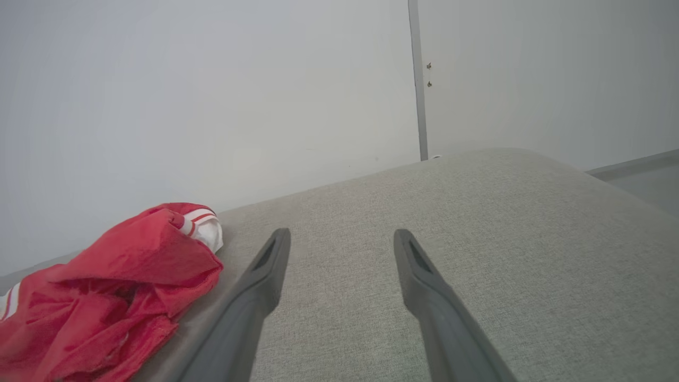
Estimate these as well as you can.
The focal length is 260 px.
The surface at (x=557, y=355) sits 6 in from the camera.
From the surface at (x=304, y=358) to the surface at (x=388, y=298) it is 3 in.
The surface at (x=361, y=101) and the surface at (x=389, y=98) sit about 2 in from each other.
